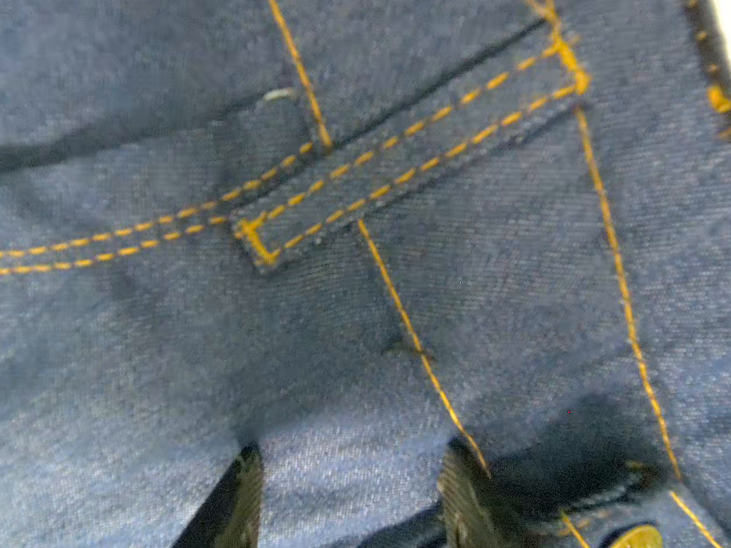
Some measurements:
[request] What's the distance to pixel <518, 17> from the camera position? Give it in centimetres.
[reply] 6.8cm
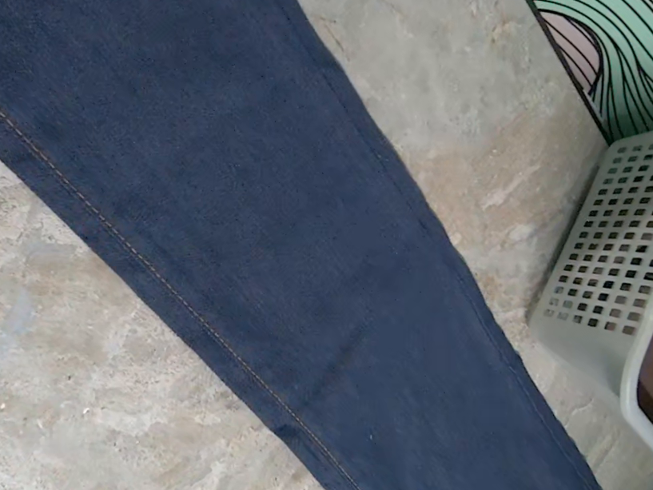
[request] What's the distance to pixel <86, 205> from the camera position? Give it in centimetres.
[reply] 24.3cm
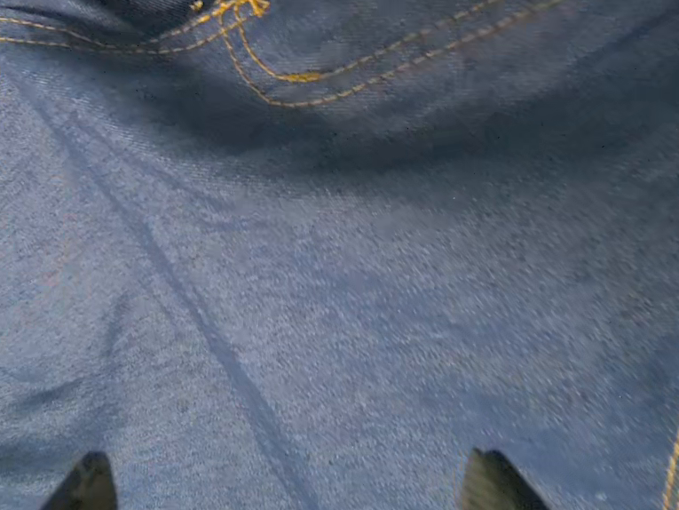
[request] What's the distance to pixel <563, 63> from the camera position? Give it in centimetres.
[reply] 15.9cm
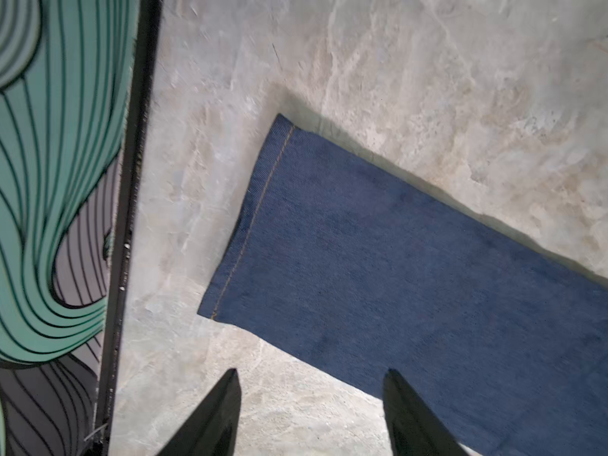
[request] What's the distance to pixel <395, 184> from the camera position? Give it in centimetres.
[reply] 19.1cm
